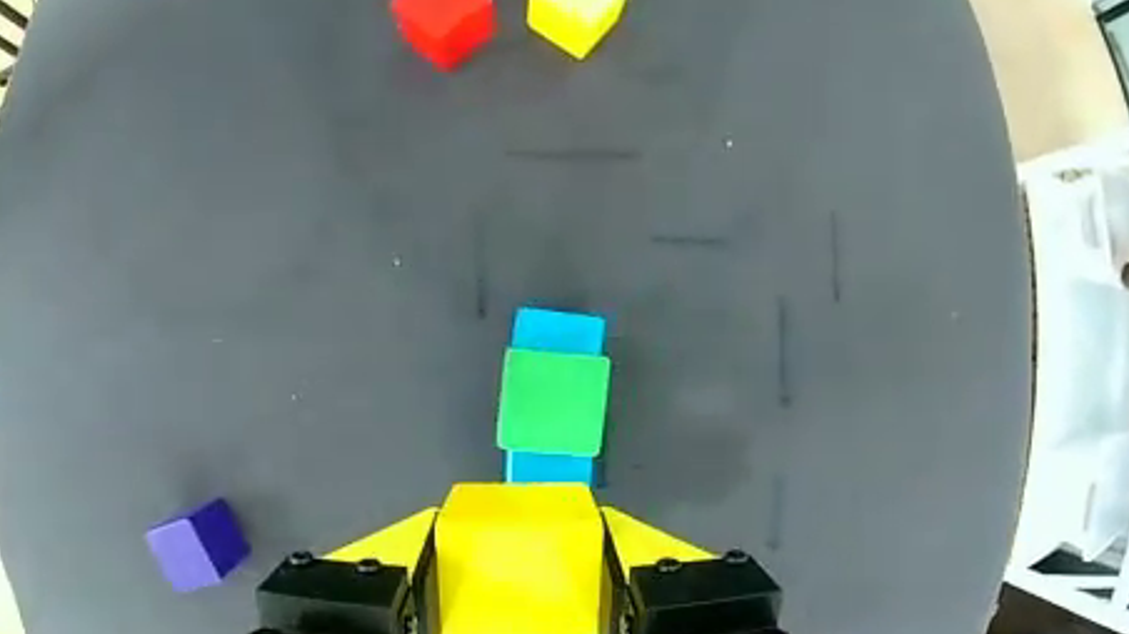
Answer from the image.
**A horizontal scan of the image sees the green cube at 553,393 before the purple cube at 198,547. At which edge, right or left, does the scan finish?**
Left

**Someone directly behind the camera, looking where it looks, wants to face the purple cube at 198,547. Should they turn right or left?**
Left

**Which of the green cube at 553,393 or the yellow cube at 575,3 leaves more empty space between itself and the bottom of the image?**
The yellow cube

